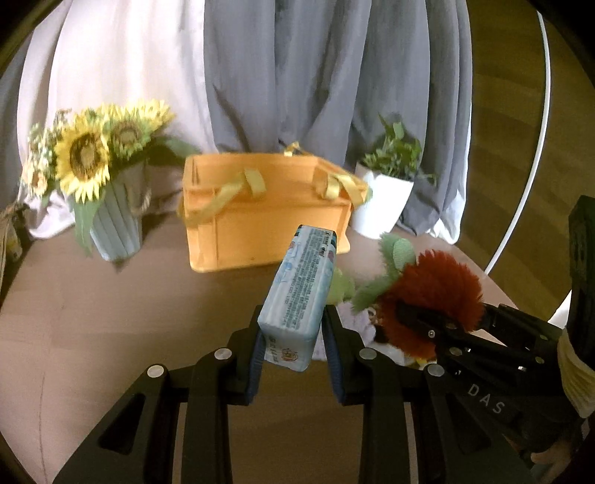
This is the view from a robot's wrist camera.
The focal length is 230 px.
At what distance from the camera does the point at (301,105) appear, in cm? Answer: 43.7 cm
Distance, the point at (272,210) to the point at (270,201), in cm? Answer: 1.9 cm
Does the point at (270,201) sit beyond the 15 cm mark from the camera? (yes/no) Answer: yes
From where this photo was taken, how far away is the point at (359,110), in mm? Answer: 493 mm
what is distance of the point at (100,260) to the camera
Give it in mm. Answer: 309 mm
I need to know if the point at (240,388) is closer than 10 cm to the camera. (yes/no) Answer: yes
